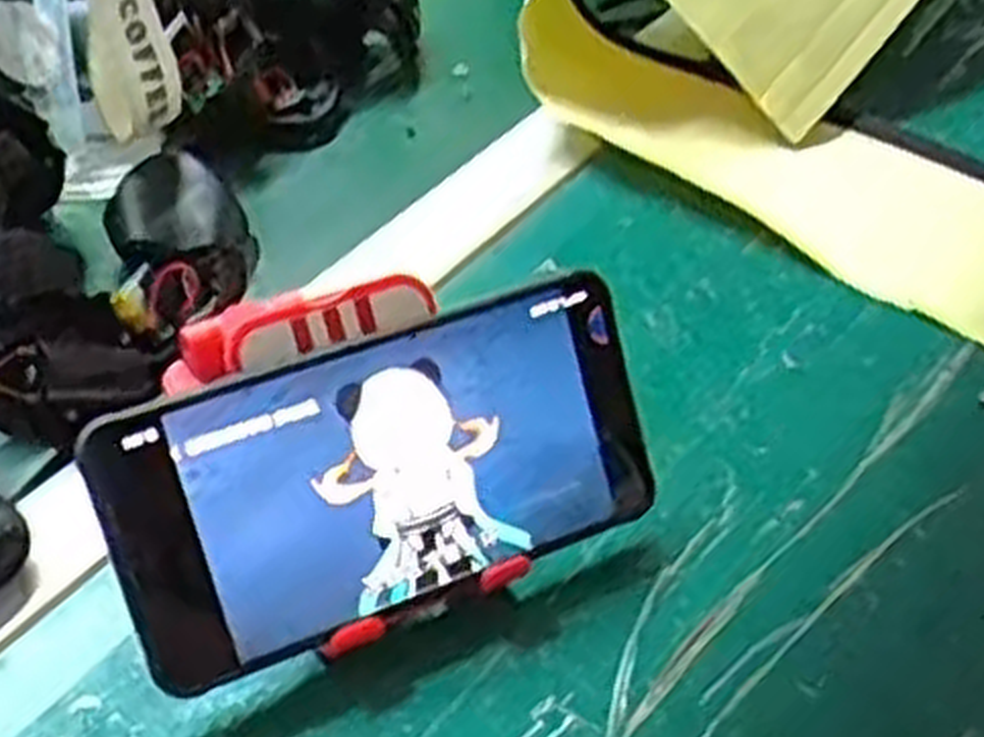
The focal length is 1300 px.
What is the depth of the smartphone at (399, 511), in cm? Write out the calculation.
Edge pixels: (113, 571), (632, 395)
Real size across the view ~ 15.4 cm
Size in the image = sqrt((632 - 113)**2 + (571 - 395)**2) = 548 px
Depth = focal length * real size / size in the image = 1300 * 15.4 / 548 = 36.5 cm
